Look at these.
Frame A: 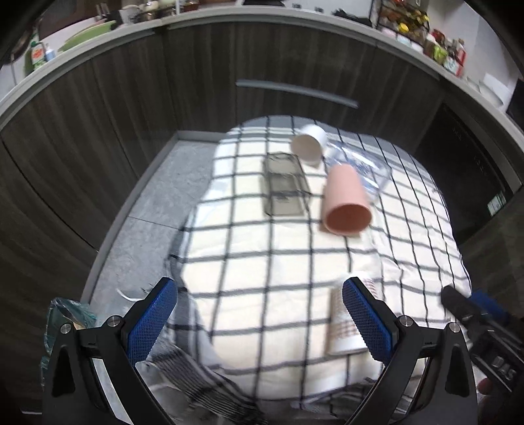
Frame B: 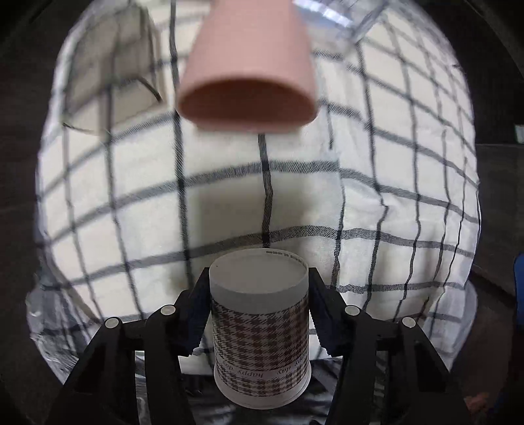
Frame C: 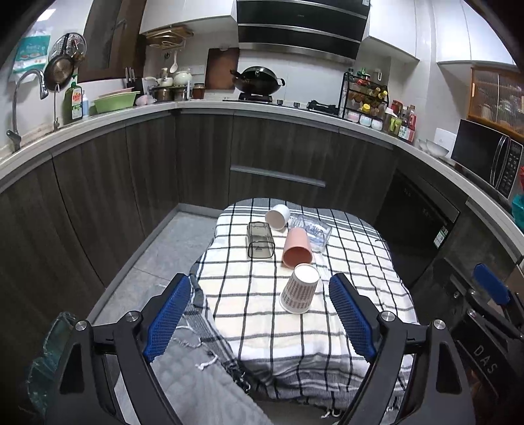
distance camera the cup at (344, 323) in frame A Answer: about 0.200 m
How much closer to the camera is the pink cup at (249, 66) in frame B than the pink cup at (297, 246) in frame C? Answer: 0.410 m
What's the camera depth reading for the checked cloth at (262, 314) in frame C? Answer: about 0.384 m
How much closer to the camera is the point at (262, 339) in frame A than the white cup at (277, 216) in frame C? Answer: 0.394 m
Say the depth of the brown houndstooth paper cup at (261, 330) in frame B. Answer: about 0.087 m
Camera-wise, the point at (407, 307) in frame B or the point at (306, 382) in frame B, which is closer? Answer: the point at (306, 382) in frame B
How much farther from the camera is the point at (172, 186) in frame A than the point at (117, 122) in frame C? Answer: 0.375 m
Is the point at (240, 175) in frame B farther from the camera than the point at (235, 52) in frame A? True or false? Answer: false
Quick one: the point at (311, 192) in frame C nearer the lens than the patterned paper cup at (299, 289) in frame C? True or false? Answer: false
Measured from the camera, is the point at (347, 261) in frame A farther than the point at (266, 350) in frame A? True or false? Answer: true
